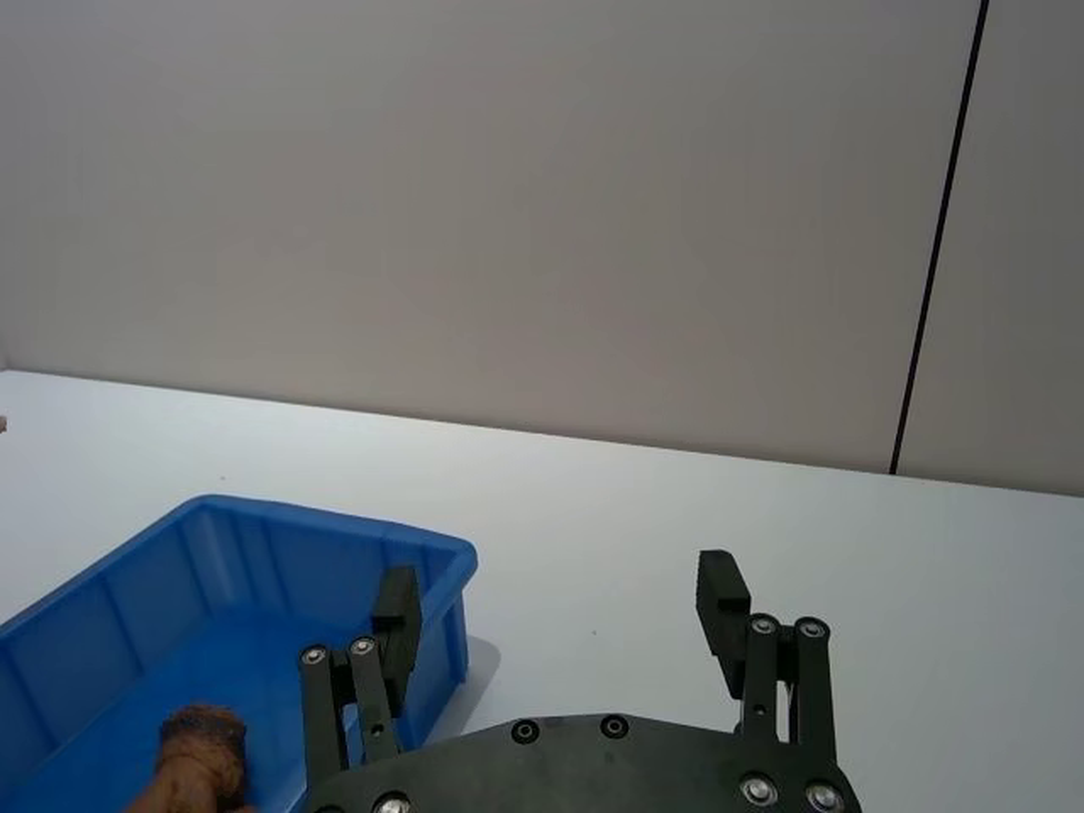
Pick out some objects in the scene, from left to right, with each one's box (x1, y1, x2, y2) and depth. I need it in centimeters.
- blue plastic bin: [0, 496, 476, 813]; 38.5 cm
- brown object: [125, 705, 256, 813]; 25.9 cm

